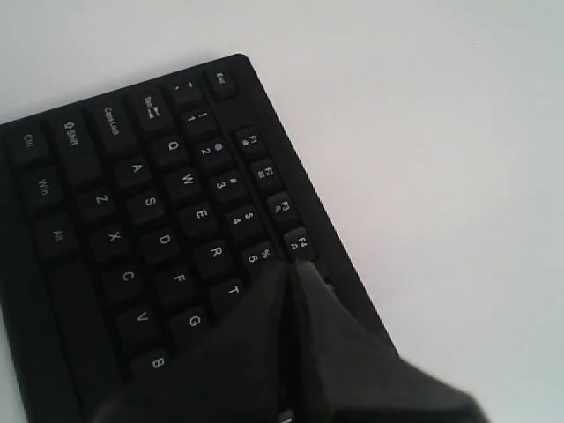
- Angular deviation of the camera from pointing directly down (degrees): 19°
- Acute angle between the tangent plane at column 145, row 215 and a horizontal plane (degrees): 1°
